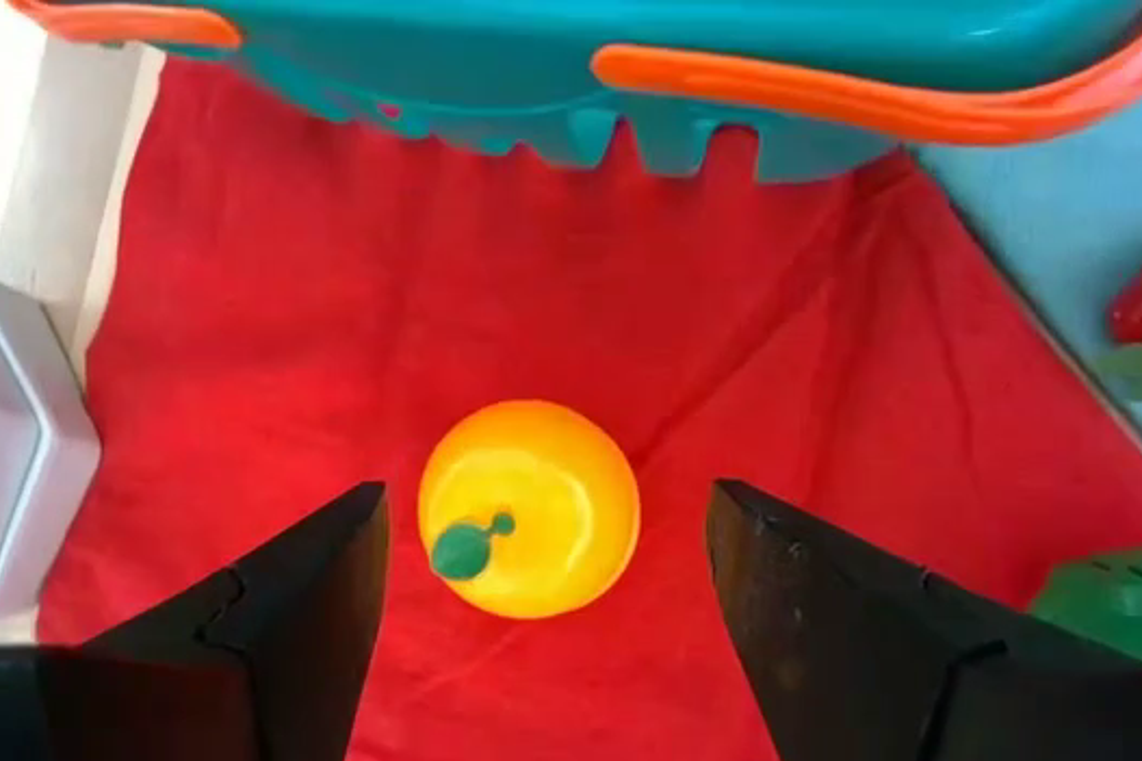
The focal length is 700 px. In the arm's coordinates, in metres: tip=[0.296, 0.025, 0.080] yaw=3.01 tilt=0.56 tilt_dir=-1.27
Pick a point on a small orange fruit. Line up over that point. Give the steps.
Small orange fruit: pixel (527, 510)
Where the gripper would land: (569, 516)
Error right in the image ~ -0.009 m
Error up in the image ~ 0.002 m
Image right, in the arm's axes = (cos(yaw), sin(yaw)) = (cos(3.01), sin(3.01)) = (-0.991, 0.131)
Image up, in the arm's axes = (-sin(yaw), cos(yaw)) = (-0.131, -0.991)
Move = error right * image right + error up * image up = -0.009 * (-0.991, 0.131) + 0.002 * (-0.131, -0.991) = (0.009, -0.003) m
New position = tip + move = (0.296, 0.025) + (0.009, -0.003) = (0.305, 0.022) m
Distance to move = sqrt(0.009**2 + (-0.003)**2) = 0.009 m
Lined up already (within 0.02 m)? 0.009 < 0.02, so yes
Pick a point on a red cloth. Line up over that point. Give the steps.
Red cloth: pixel (313, 282)
Where the gripper would land: (569, 516)
Error right in the image ~ -0.083 m
Error up in the image ~ 0.072 m
Image right, in the arm's axes = (cos(yaw), sin(yaw)) = (cos(3.01), sin(3.01)) = (-0.991, 0.131)
Image up, in the arm's axes = (-sin(yaw), cos(yaw)) = (-0.131, -0.991)
Move = error right * image right + error up * image up = -0.083 * (-0.991, 0.131) + 0.072 * (-0.131, -0.991) = (0.073, -0.082) m
New position = tip + move = (0.296, 0.025) + (0.073, -0.082) = (0.369, -0.057) m
Distance to move = sqrt(0.073**2 + (-0.082)**2) = 0.110 m
Lined up already (within 0.02 m)? 0.110 >= 0.02, so no
